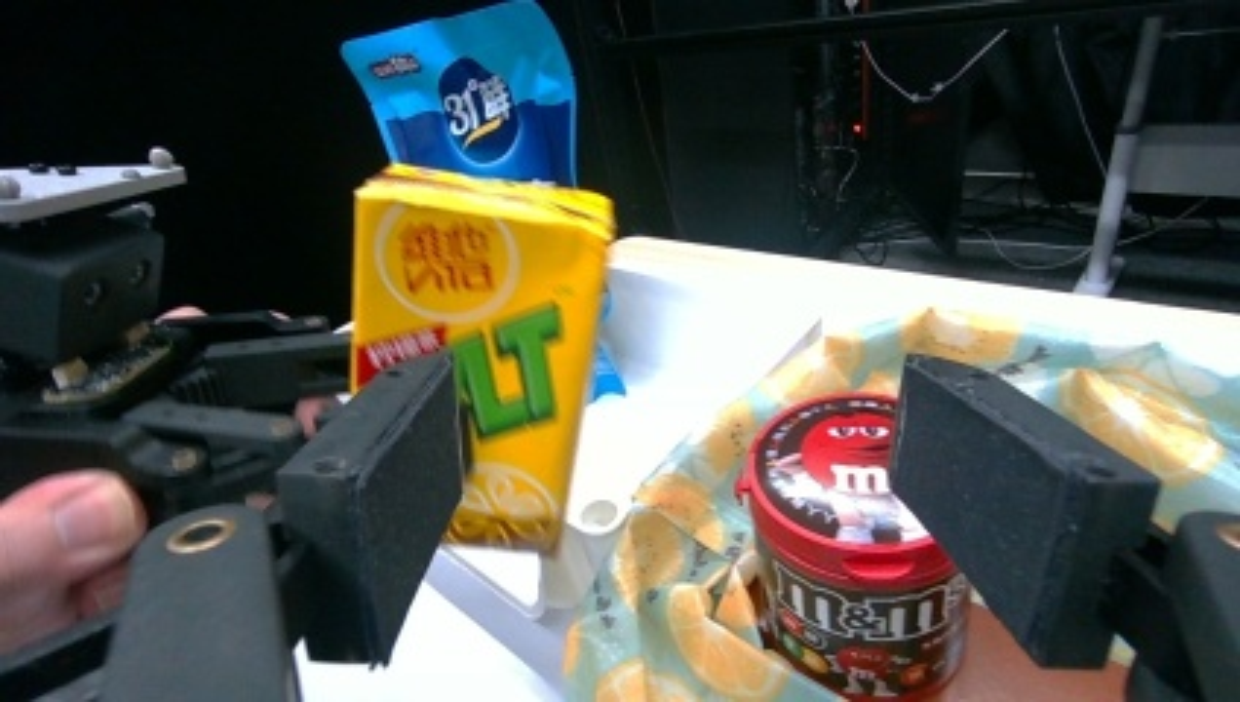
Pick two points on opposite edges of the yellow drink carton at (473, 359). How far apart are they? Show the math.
Real size ≈ 5.3 cm
Edge pixels: (352, 343), (590, 376)
Size in the image = sqrt((590 - 352)^2 + (376 - 343)^2) = 240 px
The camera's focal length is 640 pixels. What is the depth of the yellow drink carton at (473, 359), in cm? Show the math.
Distance from the camera = focal length * real size / size in the image = 640 * 5.3 / 240 = 14.1 cm
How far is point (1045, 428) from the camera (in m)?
0.076
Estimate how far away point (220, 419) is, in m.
0.165
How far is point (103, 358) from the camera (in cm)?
17.9
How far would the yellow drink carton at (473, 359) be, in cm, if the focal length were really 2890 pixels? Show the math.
Distance from the camera = focal length * real size / size in the image = 2890 * 5.3 / 240 = 63.8 cm
